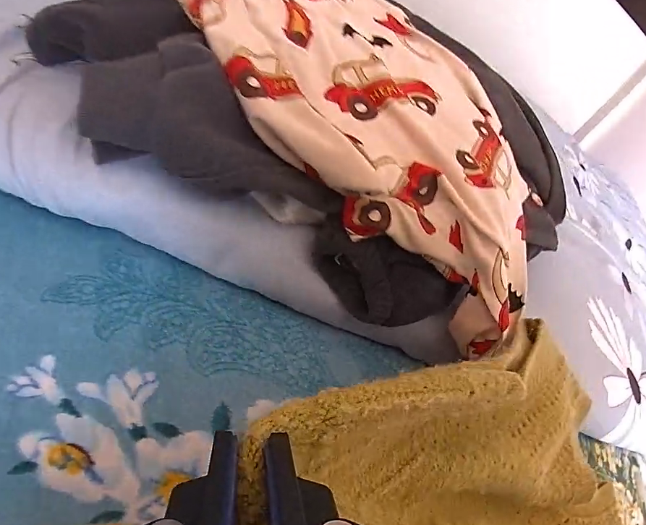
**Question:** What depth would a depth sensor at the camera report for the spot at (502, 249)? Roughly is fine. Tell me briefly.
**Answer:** About 30 cm.

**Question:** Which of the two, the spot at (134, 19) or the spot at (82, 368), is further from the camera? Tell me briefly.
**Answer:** The spot at (134, 19), by depth.

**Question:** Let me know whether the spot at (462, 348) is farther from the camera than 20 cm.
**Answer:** Yep.

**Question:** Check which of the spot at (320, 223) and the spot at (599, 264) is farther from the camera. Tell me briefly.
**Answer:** The farther one is the spot at (599, 264).

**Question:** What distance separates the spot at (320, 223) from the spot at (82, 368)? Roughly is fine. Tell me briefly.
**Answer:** The distance is about 19 cm.

